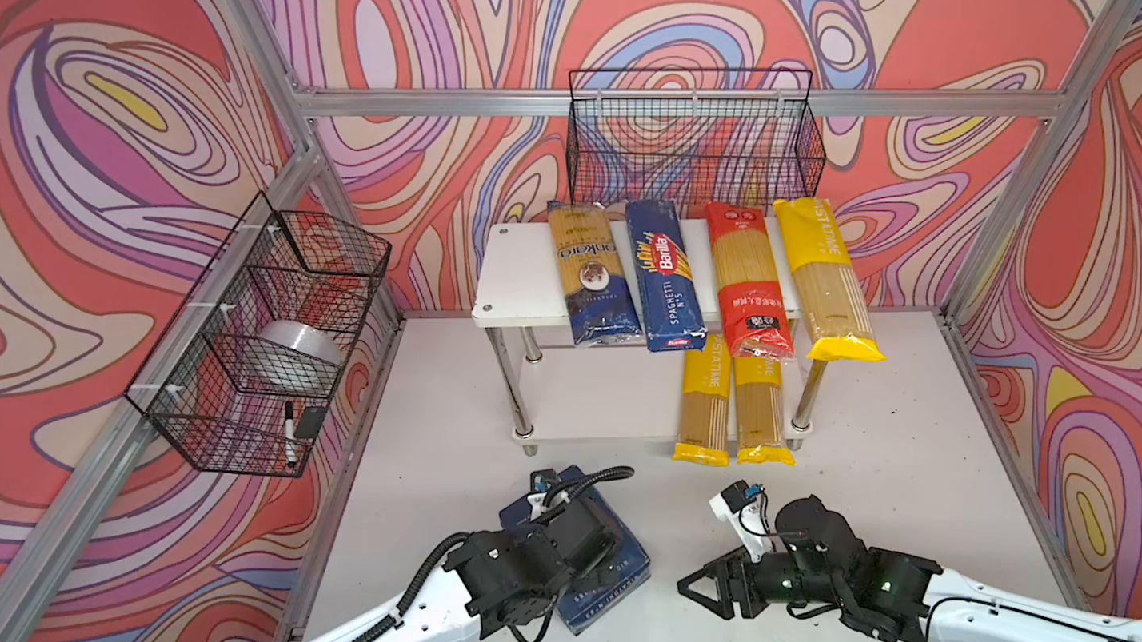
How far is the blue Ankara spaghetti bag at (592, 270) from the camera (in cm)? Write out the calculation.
Endpoints: (563, 276), (622, 265)
Actual size ~ 8.0 cm
Size in pixels = sqrt((622 - 563)**2 + (276 - 265)**2) = 60 px
Focal length ~ 590 px
Distance = focal length * actual size / size in pixels = 590 * 8.0 / 60 = 78.7 cm
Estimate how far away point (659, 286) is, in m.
0.729
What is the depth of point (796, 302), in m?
0.759
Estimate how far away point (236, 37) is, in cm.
80.8
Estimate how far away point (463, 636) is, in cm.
50.1
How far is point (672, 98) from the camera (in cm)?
89.9
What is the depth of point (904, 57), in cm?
90.2
